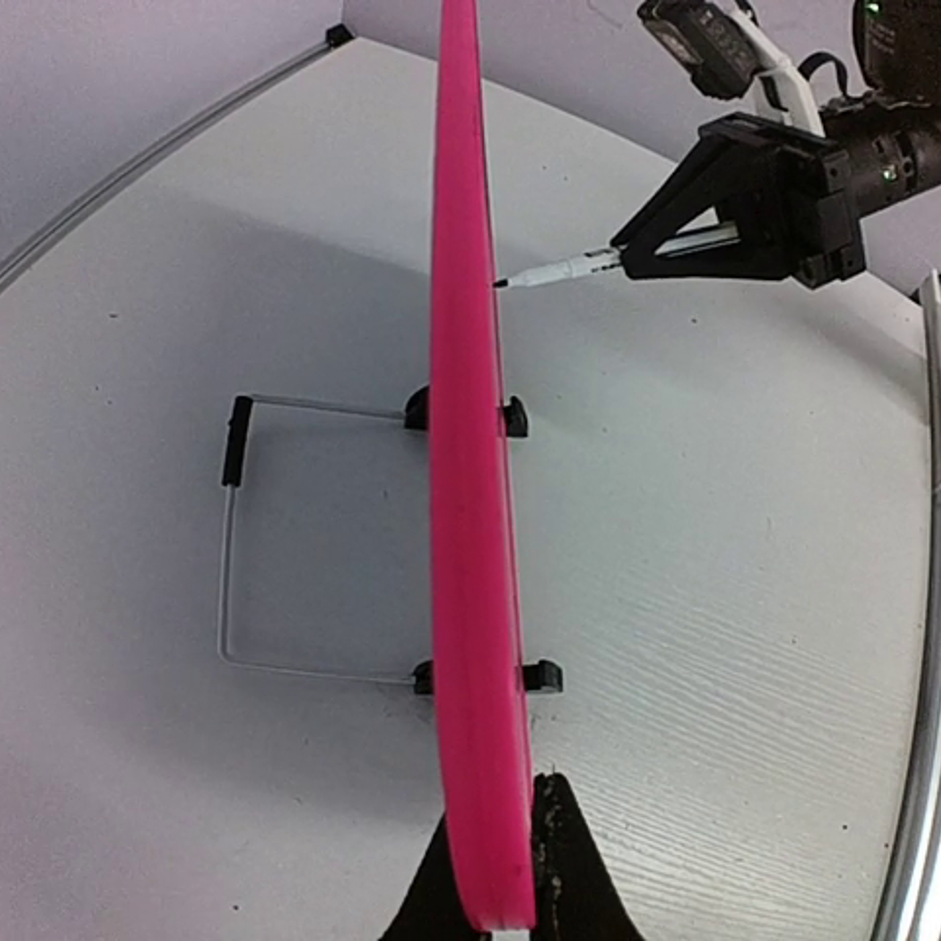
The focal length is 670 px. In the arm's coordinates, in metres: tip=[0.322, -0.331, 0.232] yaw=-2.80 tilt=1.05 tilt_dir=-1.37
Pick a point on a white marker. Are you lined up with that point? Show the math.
White marker: at (716, 236)
Where the gripper would land if lowered straight down: (409, 831)
Offset right in the picture ≈ 0.108 m
Offset up in the picture ≈ 0.241 m
Picture right, in the arm's axes = (cos(yaw), sin(yaw)) = (cos(-2.80), sin(-2.80)) = (-0.942, -0.335)
Picture up, in the arm's axes = (-sin(yaw), cos(yaw)) = (0.335, -0.942)
Move = offset right × picture right + offset up × picture up = 0.108 × (-0.942, -0.335) + 0.241 × (0.335, -0.942) = (-0.021, -0.263) m
New position = tip + move = (0.322, -0.331) + (-0.021, -0.263) = (0.301, -0.594) m
Distance to move = √((-0.021)² + (-0.263)²) = 0.264 m
Lined up (within 0.02 m)? 0.264 ≥ 0.02, so no
